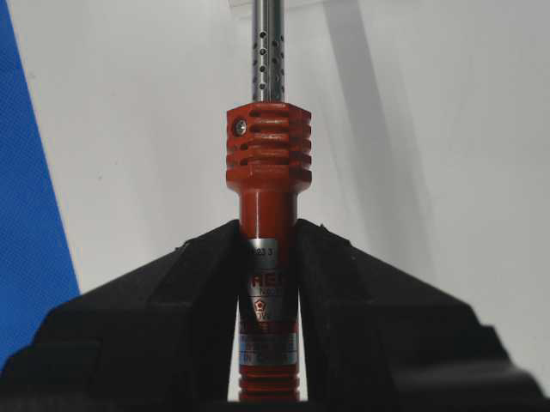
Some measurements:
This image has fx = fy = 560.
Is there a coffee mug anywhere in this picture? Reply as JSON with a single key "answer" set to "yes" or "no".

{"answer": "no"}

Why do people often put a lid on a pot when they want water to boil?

A lid traps heat and steam, so the water boils sooner.

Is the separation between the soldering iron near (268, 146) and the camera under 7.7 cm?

No

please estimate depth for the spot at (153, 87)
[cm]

21.7 cm

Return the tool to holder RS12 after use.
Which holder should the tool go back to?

Holder RS12

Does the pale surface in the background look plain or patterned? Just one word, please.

Plain

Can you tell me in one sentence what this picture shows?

A red-handled soldering iron with a perforated metal barrel is held between two black gripper fingers above a pale surface, with something blue along the left side.

